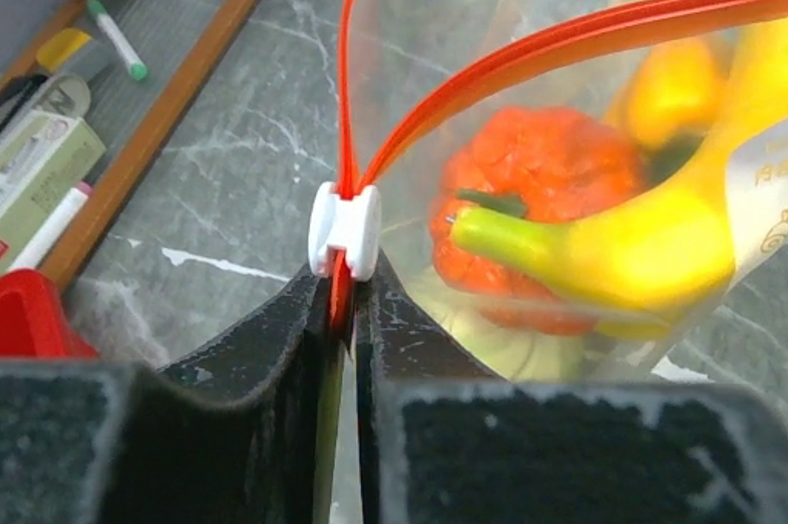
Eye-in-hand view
Ignoring sideways offset, the orange pepper at 549,165 is ahead of the fingertips along the gripper's axis by 58 mm.
Along the gripper's pointing direction, the yellow banana at 640,258 lies ahead of the fingertips by 13 mm.
Relative to the end effector, the orange pepper at 549,165 falls on the right.
The off-center distance of the yellow banana at 640,258 from the gripper centerline is 75 mm to the right.
